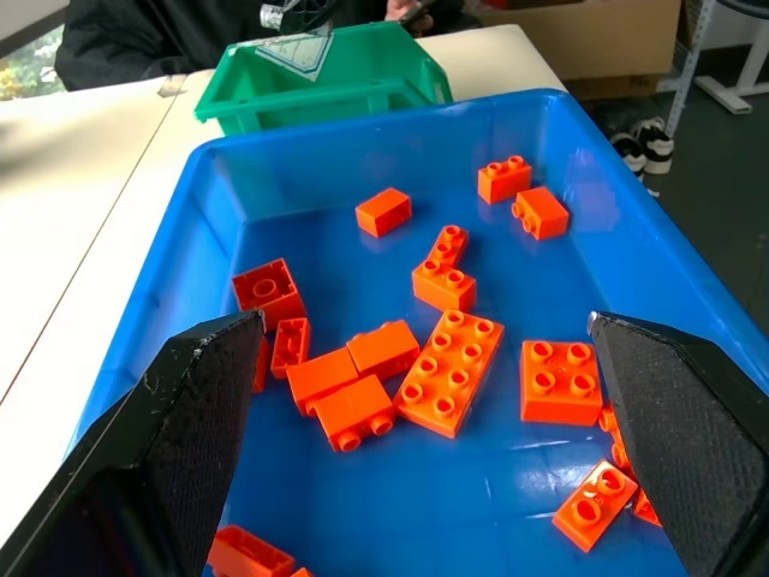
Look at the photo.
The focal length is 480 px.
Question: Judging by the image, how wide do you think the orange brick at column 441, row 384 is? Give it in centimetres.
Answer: 2.9 cm.

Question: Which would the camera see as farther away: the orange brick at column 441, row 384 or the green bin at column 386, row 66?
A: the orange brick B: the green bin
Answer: B

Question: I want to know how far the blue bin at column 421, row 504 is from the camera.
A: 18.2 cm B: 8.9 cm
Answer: A

